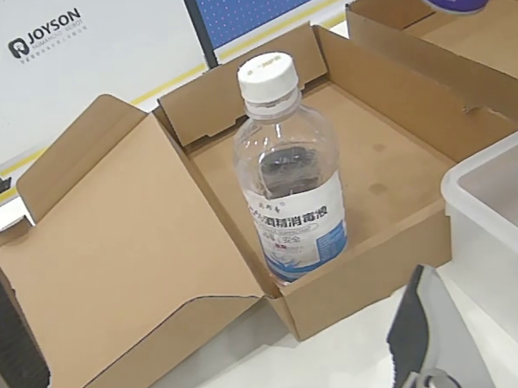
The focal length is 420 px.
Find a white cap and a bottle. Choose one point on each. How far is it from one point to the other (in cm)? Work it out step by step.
White cap: pixel (268, 79), depth ≈ 21.0 cm
Bottle: pixel (288, 149), depth ≈ 23.4 cm
Gap across the image ≈ 3.4 cm
Depth gap = 23.4 − 21.0 = 2.4 cm
Straight-line distance = √(gap across the image² + depth gap²) = √(3.4² + 2.4²) = 4.2 cm
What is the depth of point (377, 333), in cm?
29.3
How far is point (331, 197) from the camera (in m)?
0.26
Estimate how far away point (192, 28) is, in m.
2.32
